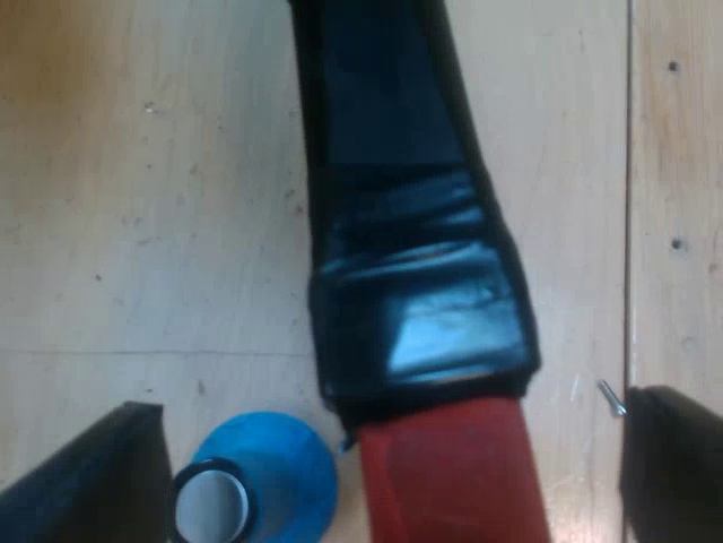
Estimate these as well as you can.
range the pale wooden table at 136,226 to the blue tamper at 266,487 = 12cm
measured depth of the pale wooden table at 136,226 = 25cm
depth reading for the blue tamper at 266,487 = 18cm
pixel 249,97-pixel 450,471 closer to camera = Pixel 450,471
